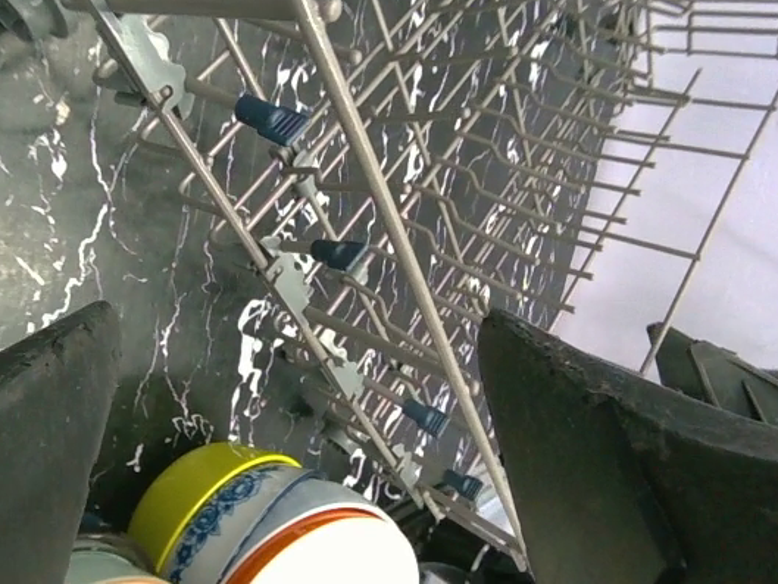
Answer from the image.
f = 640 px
lateral move to align with the yellow bowl at [215, 462] (m) ... 0.044 to the left
the blue patterned bowl at [233, 511] lateral offset from jaws (m) ... 0.032 to the left
axial distance tip to the blue patterned bowl at [233, 511] (m) ... 0.008
